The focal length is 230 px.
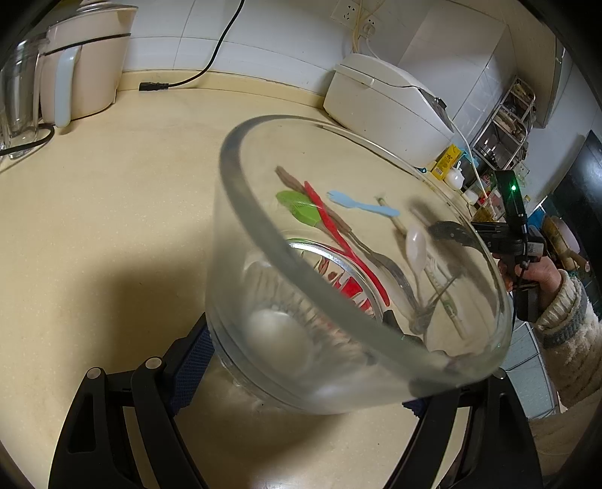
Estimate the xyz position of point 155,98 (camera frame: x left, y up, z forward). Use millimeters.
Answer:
(253, 284, 293)

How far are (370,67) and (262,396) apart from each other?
1.889ft

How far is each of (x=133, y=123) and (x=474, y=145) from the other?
3.448 feet

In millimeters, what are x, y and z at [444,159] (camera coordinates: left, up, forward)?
(-481, 307, 585)

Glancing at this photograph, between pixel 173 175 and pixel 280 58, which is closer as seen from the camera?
pixel 173 175

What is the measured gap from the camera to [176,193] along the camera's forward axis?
174 millimetres

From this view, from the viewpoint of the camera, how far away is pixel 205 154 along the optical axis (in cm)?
22.6

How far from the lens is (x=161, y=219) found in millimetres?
152

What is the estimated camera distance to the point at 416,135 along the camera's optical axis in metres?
0.38

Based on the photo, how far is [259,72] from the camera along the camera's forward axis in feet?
1.39

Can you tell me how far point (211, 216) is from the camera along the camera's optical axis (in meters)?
0.17

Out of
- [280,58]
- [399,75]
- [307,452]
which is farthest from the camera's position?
[280,58]

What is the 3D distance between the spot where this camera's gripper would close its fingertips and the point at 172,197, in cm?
13.7

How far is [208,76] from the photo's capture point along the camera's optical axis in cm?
37.0

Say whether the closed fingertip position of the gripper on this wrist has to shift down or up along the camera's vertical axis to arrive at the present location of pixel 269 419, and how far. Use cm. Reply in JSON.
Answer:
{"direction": "down", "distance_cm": 5.2}

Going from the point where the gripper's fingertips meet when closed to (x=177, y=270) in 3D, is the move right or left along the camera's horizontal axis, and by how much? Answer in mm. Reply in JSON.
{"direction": "left", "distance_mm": 74}

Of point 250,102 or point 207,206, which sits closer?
point 207,206

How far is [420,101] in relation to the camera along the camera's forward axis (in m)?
0.33

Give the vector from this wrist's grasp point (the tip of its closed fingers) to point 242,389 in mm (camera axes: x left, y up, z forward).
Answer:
(28, -36, -26)

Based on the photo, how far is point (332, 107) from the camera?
19.43 inches

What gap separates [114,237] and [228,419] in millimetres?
138

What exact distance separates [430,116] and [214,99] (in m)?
0.43

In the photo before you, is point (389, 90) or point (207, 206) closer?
point (207, 206)

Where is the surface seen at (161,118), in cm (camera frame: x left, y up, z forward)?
(19.1, 19.5, 24.9)

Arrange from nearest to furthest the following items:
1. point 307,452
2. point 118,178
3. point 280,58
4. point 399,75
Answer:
point 307,452
point 118,178
point 399,75
point 280,58

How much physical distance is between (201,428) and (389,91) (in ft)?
1.80

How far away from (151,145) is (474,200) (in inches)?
37.45
